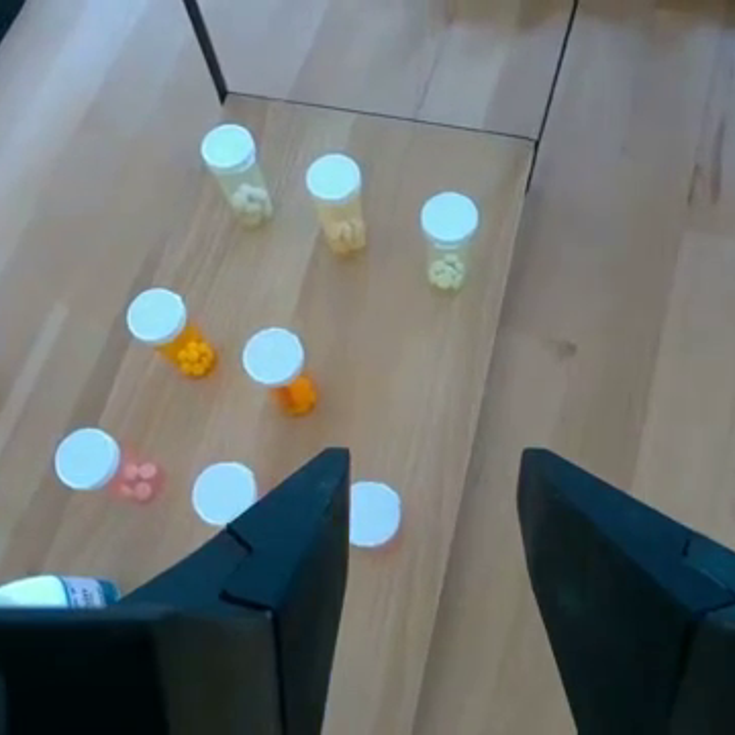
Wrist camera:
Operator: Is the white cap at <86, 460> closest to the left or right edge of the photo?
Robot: left
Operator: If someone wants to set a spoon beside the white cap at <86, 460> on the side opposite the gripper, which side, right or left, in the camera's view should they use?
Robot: left
